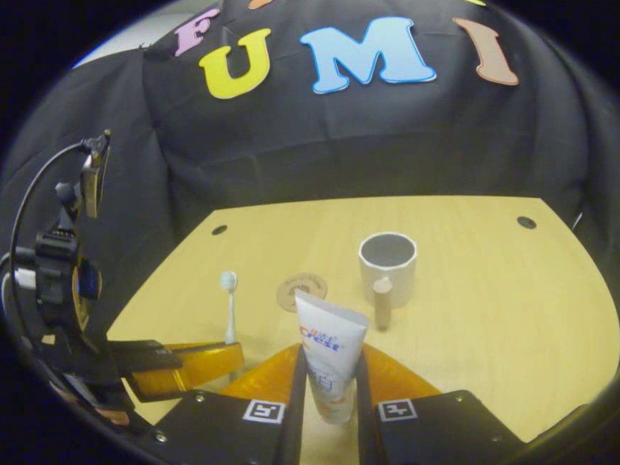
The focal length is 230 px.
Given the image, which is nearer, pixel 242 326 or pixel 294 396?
pixel 294 396

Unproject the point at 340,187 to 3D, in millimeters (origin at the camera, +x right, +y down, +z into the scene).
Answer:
(93, -160, 692)

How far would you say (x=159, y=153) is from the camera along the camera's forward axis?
2.657 feet

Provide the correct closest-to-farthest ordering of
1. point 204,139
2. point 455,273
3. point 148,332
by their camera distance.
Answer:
1. point 455,273
2. point 148,332
3. point 204,139

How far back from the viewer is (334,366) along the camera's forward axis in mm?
104

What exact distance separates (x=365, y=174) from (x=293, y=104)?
1.093 ft

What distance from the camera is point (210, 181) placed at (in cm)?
86.4

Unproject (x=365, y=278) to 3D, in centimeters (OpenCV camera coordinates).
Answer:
(7.4, 7.0, 28.8)

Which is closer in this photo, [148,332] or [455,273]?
[455,273]

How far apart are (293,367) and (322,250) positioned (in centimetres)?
35.4

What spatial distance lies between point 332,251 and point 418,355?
275 millimetres

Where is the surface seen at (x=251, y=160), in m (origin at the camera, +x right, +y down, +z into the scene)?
(-0.210, -0.290, 0.746)

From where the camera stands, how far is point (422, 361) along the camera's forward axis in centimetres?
20.6

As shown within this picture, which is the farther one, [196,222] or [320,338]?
[196,222]

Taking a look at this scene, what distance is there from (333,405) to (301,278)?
0.290 metres

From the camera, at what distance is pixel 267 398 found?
2.79 inches

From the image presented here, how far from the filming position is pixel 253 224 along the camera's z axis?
63.3 cm

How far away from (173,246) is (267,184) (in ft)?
1.863

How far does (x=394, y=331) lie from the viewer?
10.17 inches

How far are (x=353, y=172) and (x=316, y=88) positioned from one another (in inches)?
12.54

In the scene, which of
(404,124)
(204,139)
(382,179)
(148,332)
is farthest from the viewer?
(204,139)

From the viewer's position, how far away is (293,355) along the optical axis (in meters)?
0.117

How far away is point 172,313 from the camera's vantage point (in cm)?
38.7
